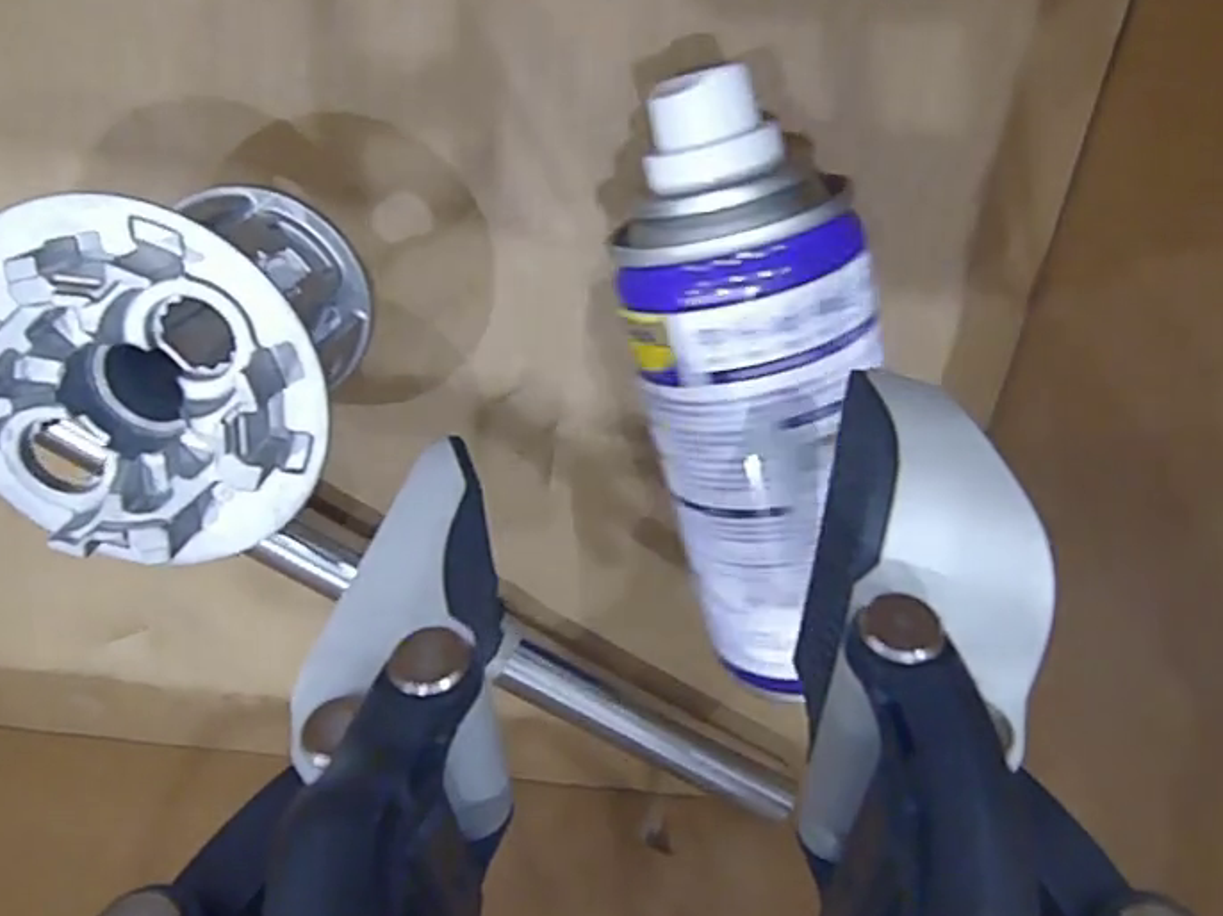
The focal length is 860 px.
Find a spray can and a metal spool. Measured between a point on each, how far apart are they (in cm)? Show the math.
Spray can: at (740, 302), depth ≈ 14.1 cm
Metal spool: at (120, 378), depth ≈ 13.3 cm
Gap in the image plane ≈ 9.8 cm
Depth gap = 14.1 − 13.3 = 0.8 cm
Distance = √(gap in the image plane² + depth gap²) = √(9.8² + 0.8²) = 9.8 cm
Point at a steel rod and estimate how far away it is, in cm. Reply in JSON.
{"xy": [607, 690], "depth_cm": 20.9}
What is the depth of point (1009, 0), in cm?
15.8
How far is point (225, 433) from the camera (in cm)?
13.3
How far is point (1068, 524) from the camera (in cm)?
16.8
